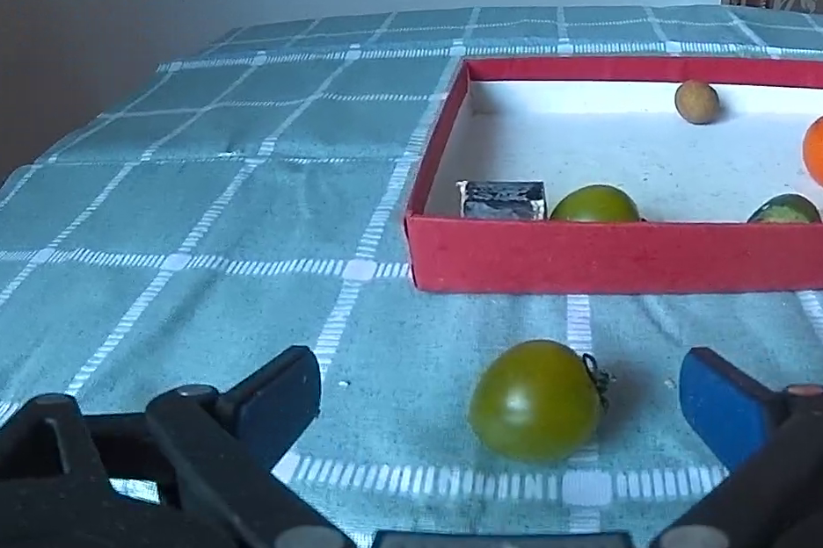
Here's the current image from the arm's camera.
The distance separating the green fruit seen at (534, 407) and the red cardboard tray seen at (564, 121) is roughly twenty-four centimetres.
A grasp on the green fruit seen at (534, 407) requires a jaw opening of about three centimetres.
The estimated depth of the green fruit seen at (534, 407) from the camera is sixteen centimetres.
